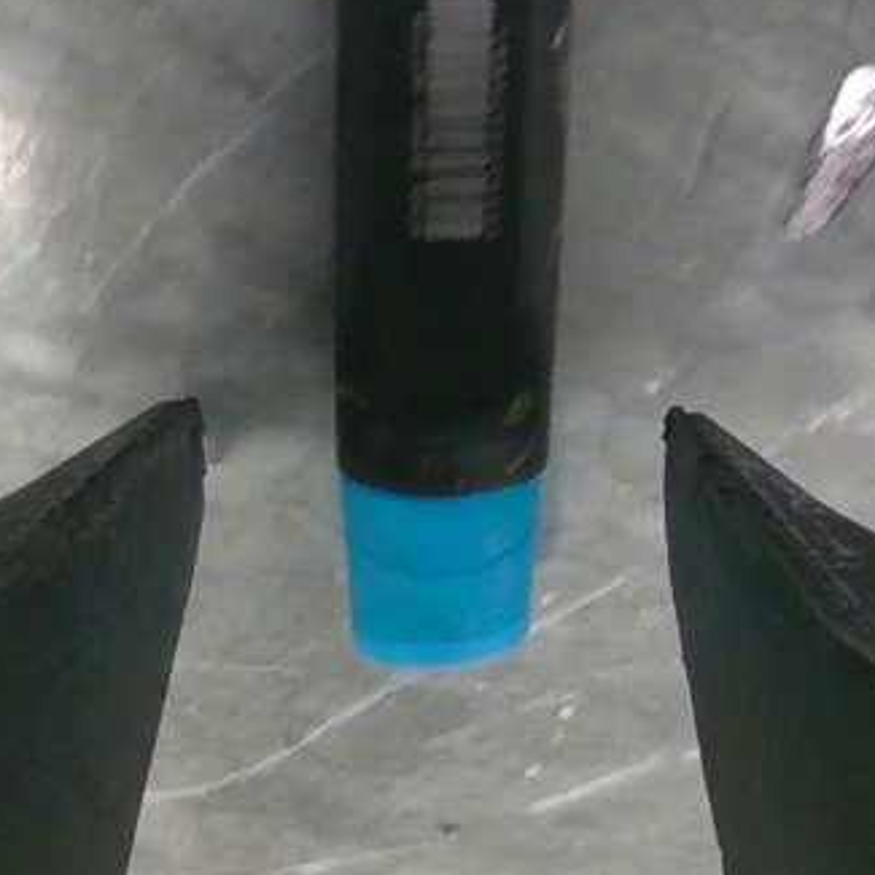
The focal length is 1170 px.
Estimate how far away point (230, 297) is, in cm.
14.6
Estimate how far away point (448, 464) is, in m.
0.14
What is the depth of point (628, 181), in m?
0.15
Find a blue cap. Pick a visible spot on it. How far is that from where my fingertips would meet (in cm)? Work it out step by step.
Where the fingertips would meet: at (431, 429), depth ~ 14.9 cm
Blue cap: at (437, 547), depth ~ 14.8 cm
Forward = object depth - fingertip depth = 14.8 - 14.9 = -0.1 cm
Right of the fingertips ~ 0.1 cm
Down from the fingertips ~ 1.5 cm
Straight-line distance = sqrt(forward**2 + right**2 + down**2) = sqrt((-0.1)**2 + 0.1**2 + 1.5**2) = 1.5 cm
